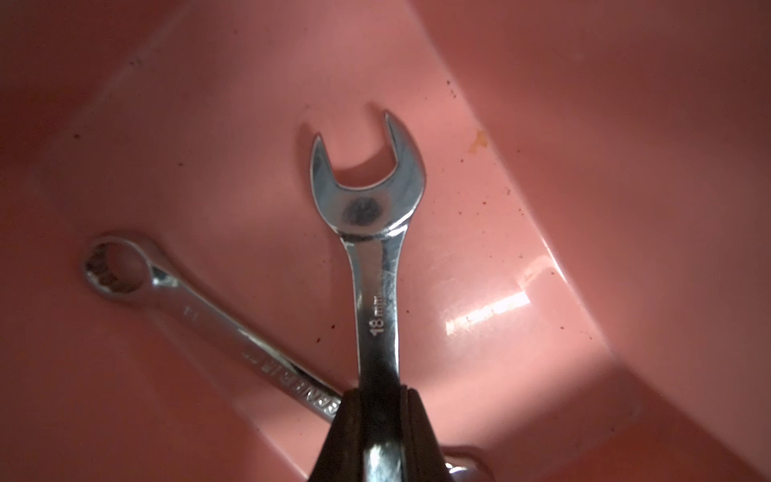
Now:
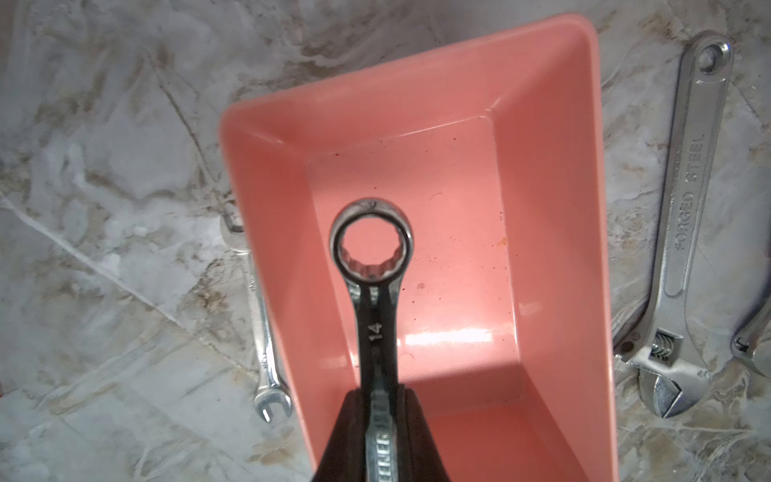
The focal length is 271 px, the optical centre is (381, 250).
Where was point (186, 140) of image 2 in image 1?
out of view
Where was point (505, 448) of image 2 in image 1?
out of view
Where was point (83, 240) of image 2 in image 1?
out of view
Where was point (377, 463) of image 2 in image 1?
moved
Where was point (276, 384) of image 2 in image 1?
out of view
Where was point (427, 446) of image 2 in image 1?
on the gripper
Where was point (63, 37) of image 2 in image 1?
out of view
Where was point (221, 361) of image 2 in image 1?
out of view
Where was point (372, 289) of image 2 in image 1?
moved
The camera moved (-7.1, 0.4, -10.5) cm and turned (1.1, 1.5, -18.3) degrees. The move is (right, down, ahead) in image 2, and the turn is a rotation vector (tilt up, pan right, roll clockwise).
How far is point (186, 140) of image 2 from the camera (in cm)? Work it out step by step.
Same point in image 1: out of view, so can't triangulate
Estimated depth ≈ 19.5 cm
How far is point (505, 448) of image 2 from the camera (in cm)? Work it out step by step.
Same point in image 1: out of view, so can't triangulate
Estimated depth ≈ 19.6 cm
